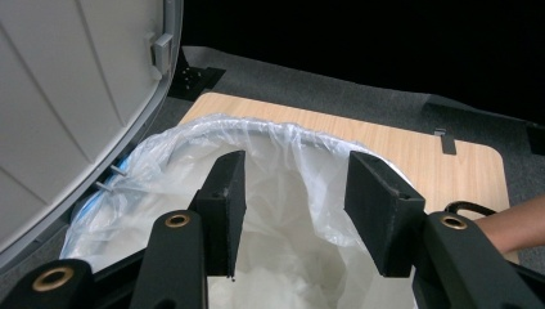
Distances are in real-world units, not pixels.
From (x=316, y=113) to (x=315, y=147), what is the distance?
1.187 ft

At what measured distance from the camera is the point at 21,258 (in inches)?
5.84

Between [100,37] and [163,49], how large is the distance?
4.2 cm

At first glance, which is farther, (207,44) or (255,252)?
(207,44)

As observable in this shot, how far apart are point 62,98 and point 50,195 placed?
0.191ft

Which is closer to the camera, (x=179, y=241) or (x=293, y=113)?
(x=179, y=241)

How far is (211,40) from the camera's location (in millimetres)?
1616

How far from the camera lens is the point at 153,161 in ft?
0.681

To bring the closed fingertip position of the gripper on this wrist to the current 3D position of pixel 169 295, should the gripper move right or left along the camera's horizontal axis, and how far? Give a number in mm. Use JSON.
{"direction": "left", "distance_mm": 27}

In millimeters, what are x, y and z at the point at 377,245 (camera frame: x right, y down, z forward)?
(31, 27, 82)

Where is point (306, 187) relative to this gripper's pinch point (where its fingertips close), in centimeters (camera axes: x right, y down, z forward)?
(1.7, 1.8, 10.9)

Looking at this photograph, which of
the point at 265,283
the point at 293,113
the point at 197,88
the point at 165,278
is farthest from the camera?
the point at 197,88

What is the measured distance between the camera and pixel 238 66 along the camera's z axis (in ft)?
5.794

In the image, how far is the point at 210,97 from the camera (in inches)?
24.21

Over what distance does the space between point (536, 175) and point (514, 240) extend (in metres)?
1.168

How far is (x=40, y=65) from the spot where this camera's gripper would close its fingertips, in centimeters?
11.7

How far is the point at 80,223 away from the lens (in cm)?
17.4

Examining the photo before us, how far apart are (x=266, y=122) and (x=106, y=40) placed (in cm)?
11.9

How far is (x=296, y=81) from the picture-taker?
5.342ft

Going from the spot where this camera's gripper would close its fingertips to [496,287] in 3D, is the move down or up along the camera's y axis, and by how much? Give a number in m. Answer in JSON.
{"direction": "down", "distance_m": 0.017}

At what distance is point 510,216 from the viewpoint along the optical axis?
0.330 meters

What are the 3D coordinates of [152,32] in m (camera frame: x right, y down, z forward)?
(-0.075, -0.076, 0.174)

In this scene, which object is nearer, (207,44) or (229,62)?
(207,44)

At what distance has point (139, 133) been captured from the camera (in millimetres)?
206

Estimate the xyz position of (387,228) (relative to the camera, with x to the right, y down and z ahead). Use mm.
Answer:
(32, 20, 76)

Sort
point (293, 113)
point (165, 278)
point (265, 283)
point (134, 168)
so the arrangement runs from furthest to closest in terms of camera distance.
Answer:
point (293, 113) → point (265, 283) → point (134, 168) → point (165, 278)
